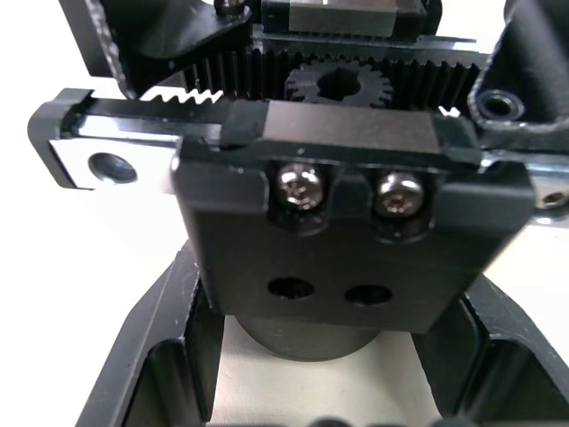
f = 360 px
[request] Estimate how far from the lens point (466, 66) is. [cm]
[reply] approximately 6.1 cm
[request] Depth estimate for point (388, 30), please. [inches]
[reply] approximately 2.5 in
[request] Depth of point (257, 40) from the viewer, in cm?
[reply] approximately 6.2 cm
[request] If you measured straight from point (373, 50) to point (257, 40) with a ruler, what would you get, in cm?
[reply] approximately 2.0 cm
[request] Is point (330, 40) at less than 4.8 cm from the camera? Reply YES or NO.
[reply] NO
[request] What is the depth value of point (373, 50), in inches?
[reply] approximately 2.4 in
